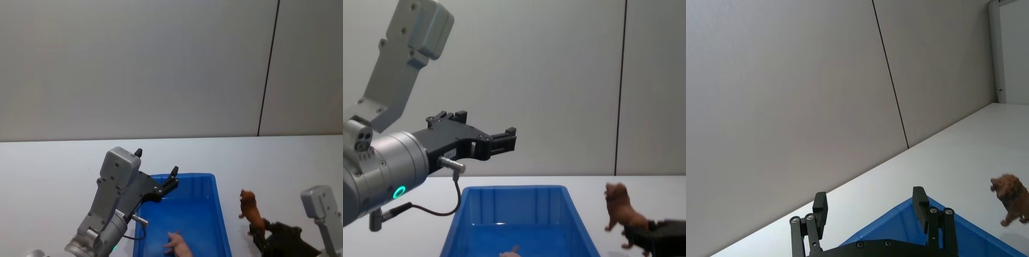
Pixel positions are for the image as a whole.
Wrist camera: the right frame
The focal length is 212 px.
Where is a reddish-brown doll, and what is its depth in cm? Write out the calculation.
Pixel: (1011, 197)
Edges: (1004, 174), (1017, 218)
Size in the image = √((1017 − 1004)² + (218 − 174)²) = 46 px
True size ≈ 5.3 cm
Depth = focal length × true size ÷ size in the image = 212 × 5.3 ÷ 46 = 24.4 cm
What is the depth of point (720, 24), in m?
0.410
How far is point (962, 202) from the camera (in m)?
0.397
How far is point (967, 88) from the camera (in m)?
0.741
